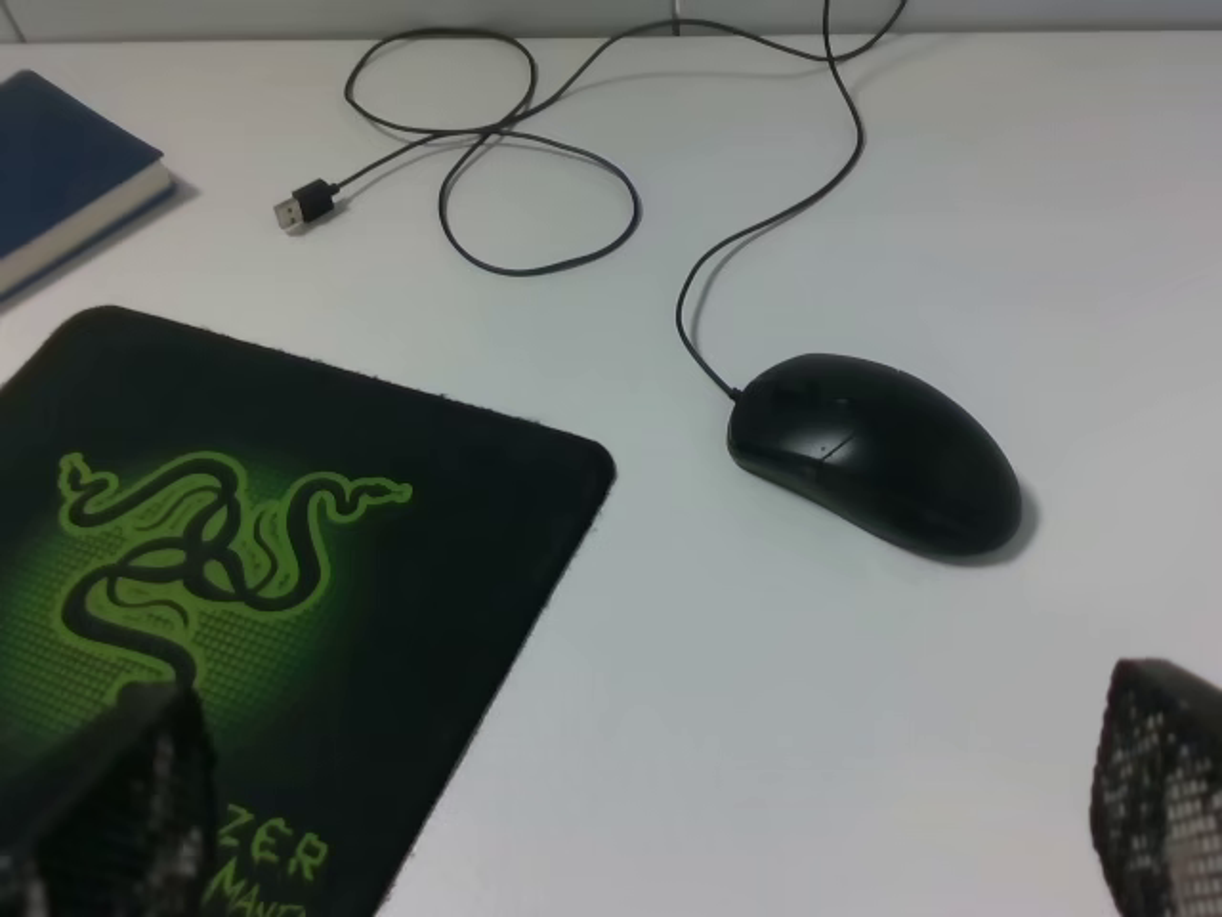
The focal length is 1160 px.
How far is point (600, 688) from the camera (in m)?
0.40
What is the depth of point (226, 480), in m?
0.47
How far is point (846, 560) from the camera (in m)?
0.43
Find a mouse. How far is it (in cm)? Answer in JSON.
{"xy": [875, 449], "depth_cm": 41.4}
